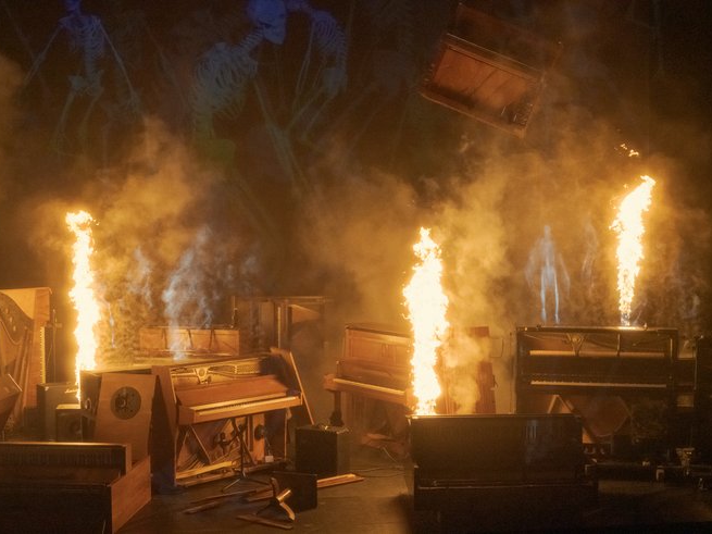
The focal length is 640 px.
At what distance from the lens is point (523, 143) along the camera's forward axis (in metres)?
12.1

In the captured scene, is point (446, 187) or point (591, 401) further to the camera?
point (446, 187)

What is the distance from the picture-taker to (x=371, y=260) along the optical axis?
13095mm

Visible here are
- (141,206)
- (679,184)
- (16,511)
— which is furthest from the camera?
(141,206)

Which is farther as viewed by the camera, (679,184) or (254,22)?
(254,22)

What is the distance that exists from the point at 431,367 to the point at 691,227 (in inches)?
241

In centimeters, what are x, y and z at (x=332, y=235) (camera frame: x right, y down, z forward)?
(-51, -67, 1350)

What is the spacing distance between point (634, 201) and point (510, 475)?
7053mm

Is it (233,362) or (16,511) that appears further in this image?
(233,362)

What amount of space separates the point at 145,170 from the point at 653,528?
1118 cm

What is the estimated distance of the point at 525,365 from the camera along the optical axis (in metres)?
7.71

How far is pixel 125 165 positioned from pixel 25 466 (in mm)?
8323

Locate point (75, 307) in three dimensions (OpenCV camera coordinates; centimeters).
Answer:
(-506, 73, 1144)

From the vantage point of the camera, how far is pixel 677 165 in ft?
36.1

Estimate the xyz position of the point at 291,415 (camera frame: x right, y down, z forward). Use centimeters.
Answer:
(-91, 211, 899)

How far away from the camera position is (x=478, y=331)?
8.28 metres

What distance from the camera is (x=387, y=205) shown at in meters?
13.1

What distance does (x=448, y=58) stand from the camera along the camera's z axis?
865cm

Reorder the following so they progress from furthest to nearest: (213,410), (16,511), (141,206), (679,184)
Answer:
(141,206)
(679,184)
(213,410)
(16,511)

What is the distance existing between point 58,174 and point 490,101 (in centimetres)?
892

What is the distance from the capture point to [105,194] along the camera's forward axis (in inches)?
515

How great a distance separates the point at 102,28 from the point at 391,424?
1024 cm

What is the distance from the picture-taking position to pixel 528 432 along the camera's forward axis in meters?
6.32
